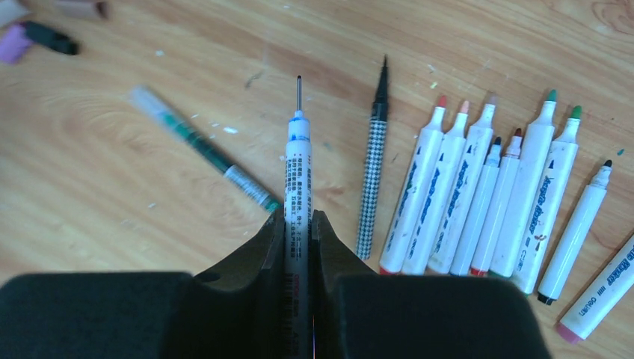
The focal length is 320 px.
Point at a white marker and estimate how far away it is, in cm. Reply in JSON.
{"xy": [586, 209], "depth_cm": 17.4}
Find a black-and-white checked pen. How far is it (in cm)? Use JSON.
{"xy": [379, 106], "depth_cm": 18.5}
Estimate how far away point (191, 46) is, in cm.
20.7
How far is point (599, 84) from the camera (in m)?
0.173
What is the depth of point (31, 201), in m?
0.238
